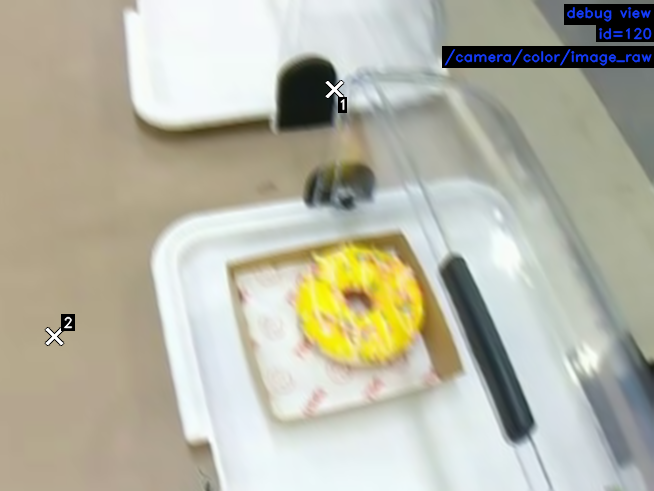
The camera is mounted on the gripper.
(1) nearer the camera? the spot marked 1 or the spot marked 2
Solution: spot marked 2
